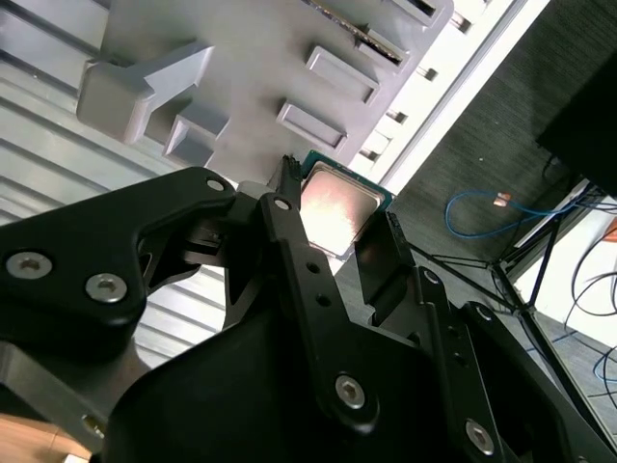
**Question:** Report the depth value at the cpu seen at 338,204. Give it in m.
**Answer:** 0.150

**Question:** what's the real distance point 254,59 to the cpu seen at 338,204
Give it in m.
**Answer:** 0.194

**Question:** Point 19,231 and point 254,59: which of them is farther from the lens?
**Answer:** point 254,59

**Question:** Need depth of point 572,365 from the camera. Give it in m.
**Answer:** 1.704

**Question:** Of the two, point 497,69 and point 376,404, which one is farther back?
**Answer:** point 497,69

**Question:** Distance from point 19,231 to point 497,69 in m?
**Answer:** 1.253

